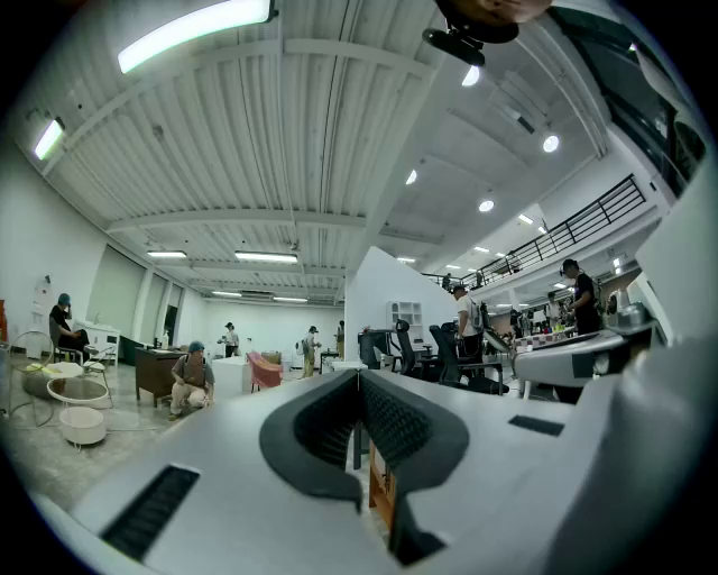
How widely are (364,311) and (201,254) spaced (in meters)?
4.172

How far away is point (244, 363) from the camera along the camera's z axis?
311.6cm

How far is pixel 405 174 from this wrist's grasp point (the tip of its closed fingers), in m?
1.885

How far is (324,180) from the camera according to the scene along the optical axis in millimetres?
1770

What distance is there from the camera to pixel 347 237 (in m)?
2.932

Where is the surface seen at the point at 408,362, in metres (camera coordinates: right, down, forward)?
(0.647, 0.926, 1.991)

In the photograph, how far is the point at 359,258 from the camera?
322.7 cm

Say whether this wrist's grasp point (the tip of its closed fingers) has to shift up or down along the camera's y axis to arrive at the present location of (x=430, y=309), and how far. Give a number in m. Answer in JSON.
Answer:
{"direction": "down", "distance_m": 0.568}

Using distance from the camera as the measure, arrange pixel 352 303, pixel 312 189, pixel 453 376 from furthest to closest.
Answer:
pixel 352 303 → pixel 312 189 → pixel 453 376

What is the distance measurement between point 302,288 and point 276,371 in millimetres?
2742

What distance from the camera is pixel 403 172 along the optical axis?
1.461m

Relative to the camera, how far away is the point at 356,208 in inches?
88.78

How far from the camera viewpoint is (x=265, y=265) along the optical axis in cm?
380.2

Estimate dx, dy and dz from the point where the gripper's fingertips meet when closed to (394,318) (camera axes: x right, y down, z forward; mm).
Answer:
(976, 740, 4326)

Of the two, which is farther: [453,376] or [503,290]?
[503,290]

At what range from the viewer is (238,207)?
200.4 cm

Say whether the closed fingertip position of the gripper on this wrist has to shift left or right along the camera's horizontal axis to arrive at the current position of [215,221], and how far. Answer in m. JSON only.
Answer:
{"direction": "left", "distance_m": 2.062}

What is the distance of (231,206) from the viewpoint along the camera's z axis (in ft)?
6.461

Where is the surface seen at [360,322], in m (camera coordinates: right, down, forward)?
(0.075, 0.800, 3.917)

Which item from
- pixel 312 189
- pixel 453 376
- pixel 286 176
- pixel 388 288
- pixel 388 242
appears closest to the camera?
pixel 453 376

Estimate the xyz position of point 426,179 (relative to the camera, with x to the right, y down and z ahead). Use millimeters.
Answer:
(2342, -3707, 4916)

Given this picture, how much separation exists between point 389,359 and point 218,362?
353.0 cm

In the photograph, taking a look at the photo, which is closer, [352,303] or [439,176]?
[352,303]

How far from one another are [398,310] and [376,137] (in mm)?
3942

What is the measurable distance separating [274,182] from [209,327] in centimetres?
540.8

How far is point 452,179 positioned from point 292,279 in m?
6.196

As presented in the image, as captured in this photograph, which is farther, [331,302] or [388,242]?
[388,242]
